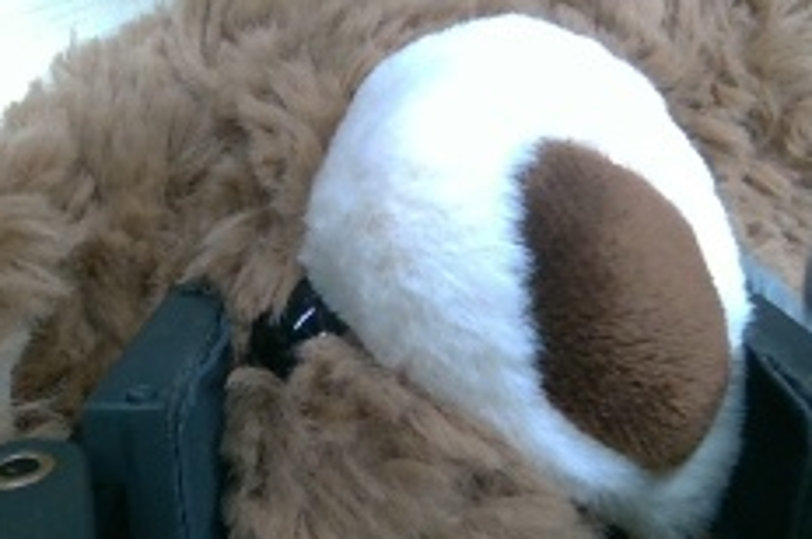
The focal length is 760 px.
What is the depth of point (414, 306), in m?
0.080
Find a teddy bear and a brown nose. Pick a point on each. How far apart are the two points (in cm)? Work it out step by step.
Teddy bear: at (491, 96), depth ≈ 8.3 cm
Brown nose: at (624, 302), depth ≈ 7.7 cm
Gap in the image plane ≈ 2.6 cm
Depth gap = 8.3 − 7.7 = 0.6 cm
Straight-line distance = √(gap in the image plane² + depth gap²) = √(2.6² + 0.6²) = 2.7 cm
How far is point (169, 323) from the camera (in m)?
0.088
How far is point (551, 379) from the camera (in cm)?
7.8
